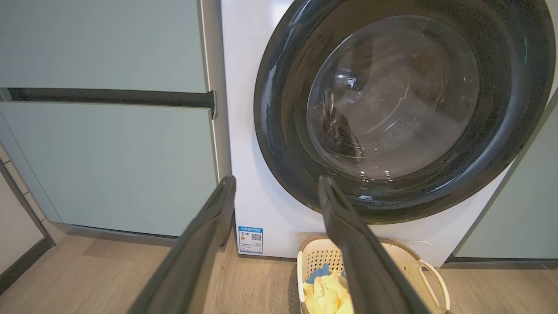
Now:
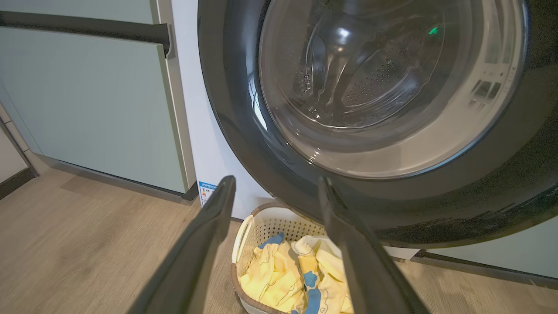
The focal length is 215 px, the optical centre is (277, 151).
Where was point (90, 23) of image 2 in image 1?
[136, 96]
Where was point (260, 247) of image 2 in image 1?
[309, 282]
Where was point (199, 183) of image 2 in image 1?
[239, 227]
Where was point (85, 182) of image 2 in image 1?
[108, 245]
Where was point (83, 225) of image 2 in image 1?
[118, 291]
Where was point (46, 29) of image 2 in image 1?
[85, 103]
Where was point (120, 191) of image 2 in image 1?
[147, 248]
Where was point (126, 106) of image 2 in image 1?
[168, 165]
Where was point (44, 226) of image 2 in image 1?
[76, 300]
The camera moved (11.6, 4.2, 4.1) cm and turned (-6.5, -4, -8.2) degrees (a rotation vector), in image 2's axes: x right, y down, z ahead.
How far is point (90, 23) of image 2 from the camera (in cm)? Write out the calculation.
Match in image 1: (136, 96)
Lens distortion: too large to triangulate
Depth ≈ 36.8 cm
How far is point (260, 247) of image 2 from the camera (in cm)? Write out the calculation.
Match in image 1: (309, 282)
Lens distortion: small
With the camera's turn undone = (309, 282) rotated by (6.5, 4, 8.2) degrees = (306, 256)
Shift in x = 306 − 260 = 46 px
Pixels from centre = 306 − 277 = 29 px
Depth = (focal length × move right − pixels from centre × move ahead) / shift = (215 × 11.6 − 29 × 4.1) / 46 = (2494 − 118.9) / 46 = 2375.1 / 46 = 51.6 cm
